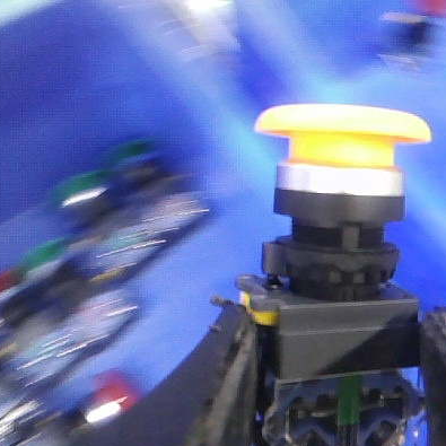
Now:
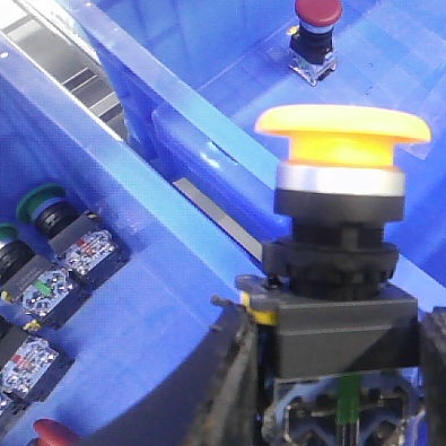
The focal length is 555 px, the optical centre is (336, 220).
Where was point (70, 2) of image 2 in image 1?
out of view
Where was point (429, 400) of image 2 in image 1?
on the gripper
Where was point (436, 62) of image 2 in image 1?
out of view
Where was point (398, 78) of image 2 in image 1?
out of view
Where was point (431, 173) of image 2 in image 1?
out of view
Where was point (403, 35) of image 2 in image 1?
out of view
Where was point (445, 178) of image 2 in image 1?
out of view
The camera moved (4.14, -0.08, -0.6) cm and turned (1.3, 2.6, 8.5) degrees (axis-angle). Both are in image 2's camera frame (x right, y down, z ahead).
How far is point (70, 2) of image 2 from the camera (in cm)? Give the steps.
Match in image 1: out of view, so can't triangulate
Depth by eye: about 32.6 cm
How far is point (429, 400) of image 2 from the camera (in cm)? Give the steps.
Match in image 1: it moves with the camera, so can't triangulate
Depth by eye: about 7.5 cm
